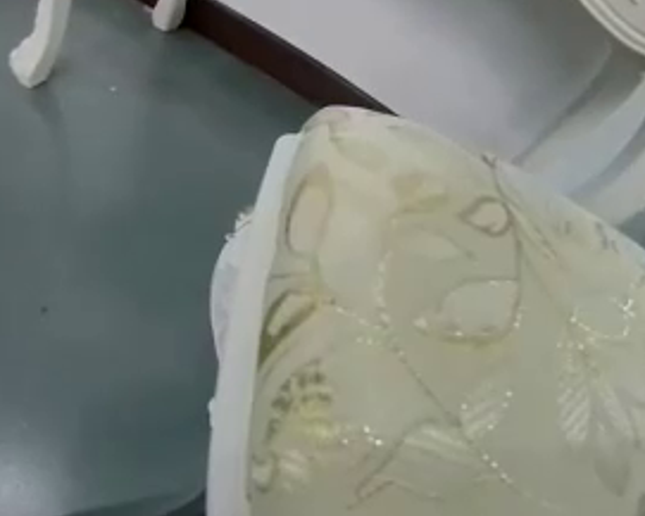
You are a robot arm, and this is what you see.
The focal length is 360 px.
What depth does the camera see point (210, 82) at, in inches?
33.5in
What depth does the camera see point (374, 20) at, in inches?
29.1in
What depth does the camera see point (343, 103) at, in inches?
34.8in
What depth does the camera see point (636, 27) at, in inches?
8.9in
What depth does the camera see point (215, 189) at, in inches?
27.1in
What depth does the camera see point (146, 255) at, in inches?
22.7in
